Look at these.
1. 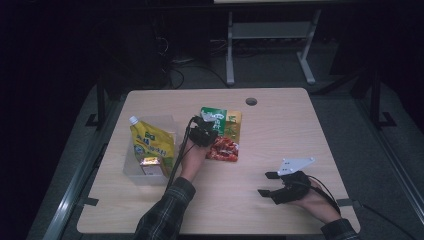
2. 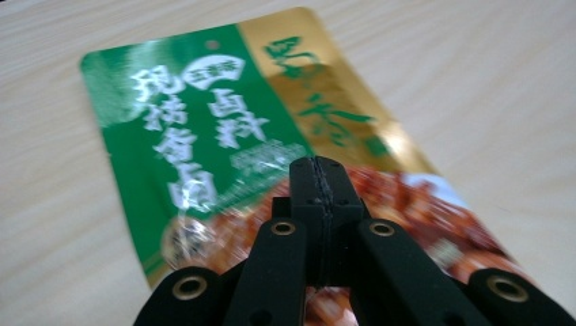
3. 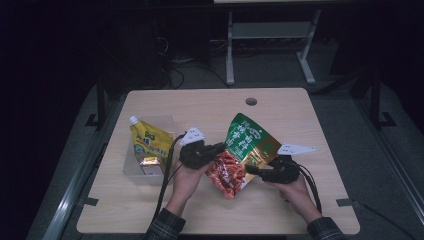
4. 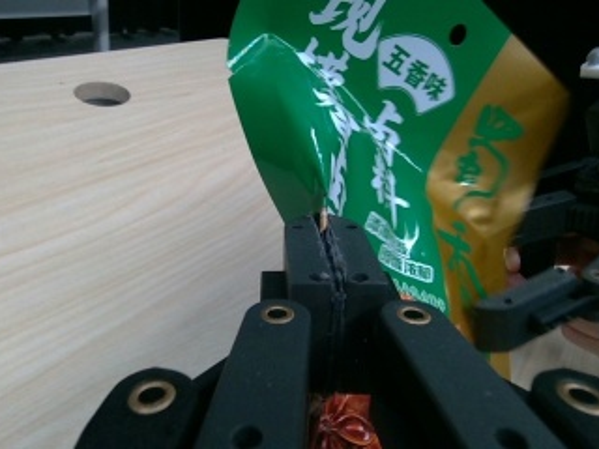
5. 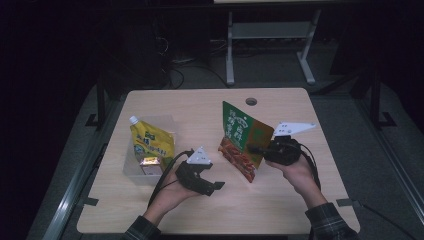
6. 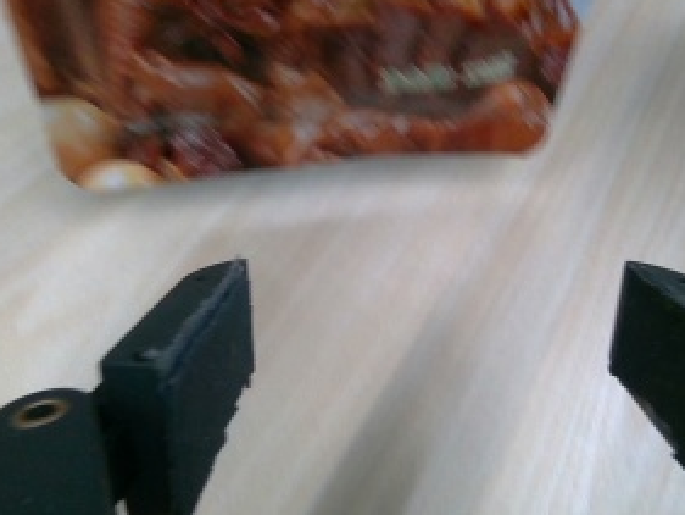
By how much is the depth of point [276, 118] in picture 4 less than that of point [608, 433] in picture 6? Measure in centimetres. 3.1 cm
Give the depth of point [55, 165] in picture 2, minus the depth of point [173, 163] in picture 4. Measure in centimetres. -15.9 cm
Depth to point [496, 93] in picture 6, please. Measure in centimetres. 17.6 cm
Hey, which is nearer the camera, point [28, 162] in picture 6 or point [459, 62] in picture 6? point [459, 62] in picture 6
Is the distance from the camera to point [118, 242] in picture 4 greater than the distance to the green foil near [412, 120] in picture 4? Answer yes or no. yes
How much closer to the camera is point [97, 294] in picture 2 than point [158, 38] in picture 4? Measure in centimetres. 169.8 cm
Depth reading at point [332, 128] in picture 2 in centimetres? 17.3 cm
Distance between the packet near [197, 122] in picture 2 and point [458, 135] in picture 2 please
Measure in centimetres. 15.8 cm
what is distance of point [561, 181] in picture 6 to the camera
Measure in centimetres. 20.7 cm
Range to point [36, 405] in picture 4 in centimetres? 17.5 cm
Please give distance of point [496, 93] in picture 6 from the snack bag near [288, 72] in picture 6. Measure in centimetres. 6.9 cm
